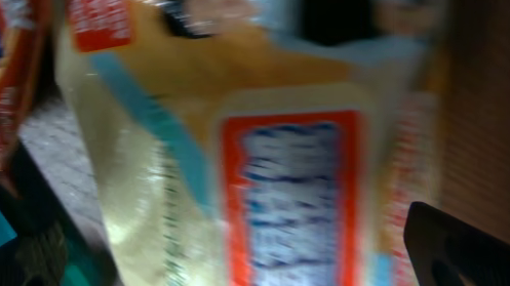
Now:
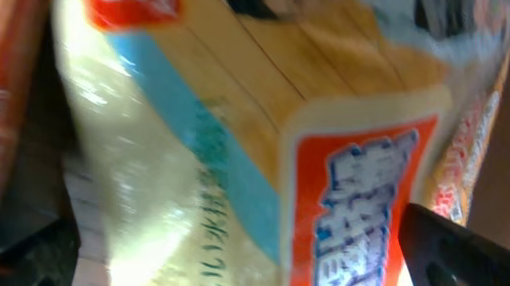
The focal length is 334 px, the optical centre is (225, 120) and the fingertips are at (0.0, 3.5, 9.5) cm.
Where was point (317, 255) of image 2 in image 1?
[250, 224]
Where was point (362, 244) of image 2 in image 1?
[303, 228]
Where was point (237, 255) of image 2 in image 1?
[185, 210]
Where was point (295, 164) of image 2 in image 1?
[219, 140]
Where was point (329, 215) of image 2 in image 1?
[255, 188]
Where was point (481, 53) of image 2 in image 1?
[394, 55]
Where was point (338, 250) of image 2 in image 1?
[273, 226]
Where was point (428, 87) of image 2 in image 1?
[328, 84]
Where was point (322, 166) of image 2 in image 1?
[240, 142]
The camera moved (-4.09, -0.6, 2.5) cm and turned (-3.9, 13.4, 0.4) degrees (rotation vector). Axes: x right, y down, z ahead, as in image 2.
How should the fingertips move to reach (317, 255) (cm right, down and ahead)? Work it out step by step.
Match in image 1: (250, 224)
Lens distortion: small
With the camera's turn undone = (250, 224) rotated by (3.9, -13.4, -0.4) degrees = (172, 200)
Parallax in x = 172 - 317 = -145 px
Pixels from centre = 172 - 225 = -53 px
Depth = (focal length * move right - pixels from centre * move ahead) / parallax = (334 * (-4.09) - (-53) * 2.5) / (-145) = (-1366.06 - (-132.5)) / (-145) = -1233.56 / (-145) = 8.5 cm
Right of the camera = (x - centre x) * depth / focal length = (317 - 225) * 8.5 / 334 = 2.3 cm
Down from the camera = (y - centre y) * depth / focal length = (255 - 120) * 8.5 / 334 = 3.4 cm
Offset = (right, down, depth) - fingertips = (2.3, 3.4, 8.5) - (0.0, 3.5, 9.5) = (2.3, -0.1, -1.0) cm
If I closed now, would that point be between the fingertips? maybe
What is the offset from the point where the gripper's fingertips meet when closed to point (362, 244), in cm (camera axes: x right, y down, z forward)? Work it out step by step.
Match in image 1: (303, 228)
Lens distortion: small
With the camera's turn undone = (303, 228) rotated by (3.9, -13.4, -0.4) degrees = (223, 201)
Parallax in x = 223 - 362 = -139 px
Pixels from centre = 223 - 225 = -2 px
Depth = (focal length * move right - pixels from centre * move ahead) / parallax = (334 * (-4.09) - (-2) * 2.5) / (-139) = (-1366.06 - (-5)) / (-139) = -1361.06 / (-139) = 9.8 cm
Right of the camera = (x - centre x) * depth / focal length = (362 - 225) * 9.8 / 334 = 4.0 cm
Down from the camera = (y - centre y) * depth / focal length = (244 - 120) * 9.8 / 334 = 3.6 cm
Offset = (right, down, depth) - fingertips = (4.0, 3.6, 9.8) - (0.0, 3.5, 9.5) = (4.0, 0.1, 0.3) cm
If I closed now, would that point be between the fingertips? maybe
